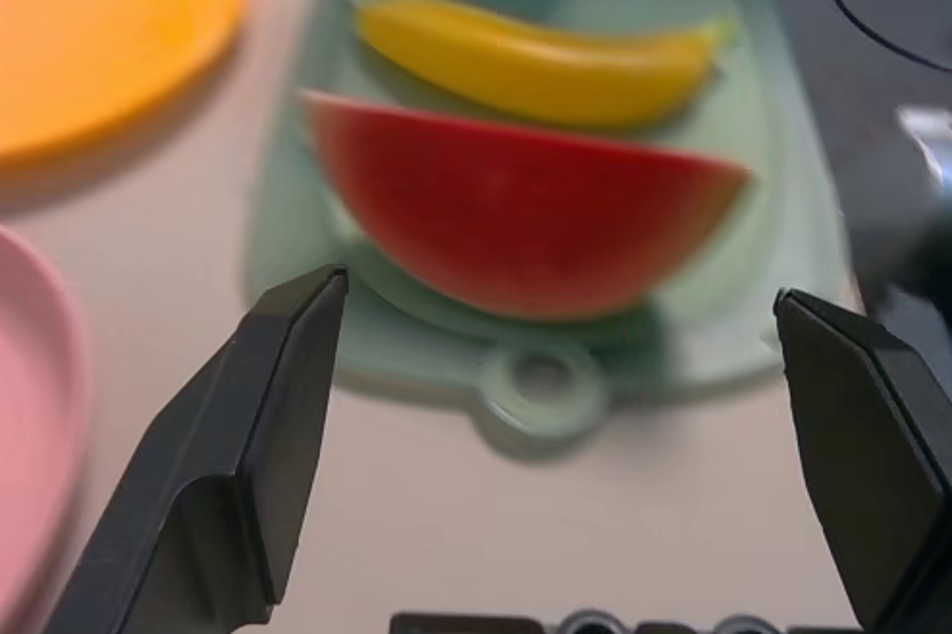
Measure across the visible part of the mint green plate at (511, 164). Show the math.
Real size: about 21.5 cm
Endpoints: (260, 184), (816, 142)
Size in the image = sqrt((816 - 260)^2 + (184 - 142)^2) = 558 px
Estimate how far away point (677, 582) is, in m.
0.194
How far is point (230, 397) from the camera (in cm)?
8.8
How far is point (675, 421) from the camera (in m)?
0.220
